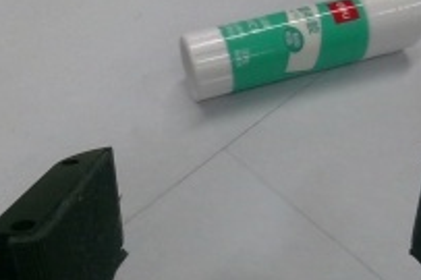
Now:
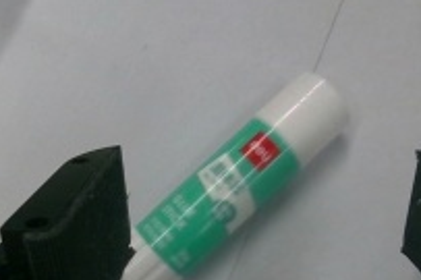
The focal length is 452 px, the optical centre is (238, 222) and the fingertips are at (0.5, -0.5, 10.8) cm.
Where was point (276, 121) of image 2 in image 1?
out of view
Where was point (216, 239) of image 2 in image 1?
[275, 64]
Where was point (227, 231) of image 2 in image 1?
[286, 63]
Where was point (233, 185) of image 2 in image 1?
[311, 24]
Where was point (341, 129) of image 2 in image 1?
[407, 45]
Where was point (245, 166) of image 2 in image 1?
[326, 18]
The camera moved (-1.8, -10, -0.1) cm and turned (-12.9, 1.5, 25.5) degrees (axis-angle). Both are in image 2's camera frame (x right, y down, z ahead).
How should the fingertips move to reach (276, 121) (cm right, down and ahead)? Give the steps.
Match in image 1: out of view, so can't triangulate
Depth by eye ≈ 15.0 cm
Right of the camera = (x - centre x) × depth / focal length = (276 - 238) × 15.0 / 452 = 1.3 cm
Down from the camera = (y - centre y) × depth / focal length = (121 - 222) × 15.0 / 452 = -3.4 cm
Offset = (right, down, depth) - fingertips = (1.3, -3.4, 15.0) - (0.5, -0.5, 10.8) = (0.8, -2.9, 4.2) cm
Would closing now pinch that exact spot? no
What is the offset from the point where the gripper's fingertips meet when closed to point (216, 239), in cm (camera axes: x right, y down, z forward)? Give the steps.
Match in image 1: (275, 64)
Lens distortion: small
With the camera's turn undone = (275, 64) rotated by (12.9, -1.5, -25.5) degrees = (163, -57)
Shift in y = -57 - 239 = -296 px
Pixels from centre = -57 - 222 = -279 px
Depth = (focal length × move down - pixels from centre × move ahead) / shift = (452 × (-10) - (-279) × (-0.1)) / (-296) = (-4520 - 27.9) / (-296) = -4547.9 / (-296) = 15.4 cm
Right of the camera = (x - centre x) × depth / focal length = (216 - 238) × 15.4 / 452 = -0.7 cm
Down from the camera = (y - centre y) × depth / focal length = (239 - 222) × 15.4 / 452 = 0.6 cm
Offset = (right, down, depth) - fingertips = (-0.7, 0.6, 15.4) - (0.5, -0.5, 10.8) = (-1.2, 1.1, 4.6) cm
Would closing now pinch that exact spot? no
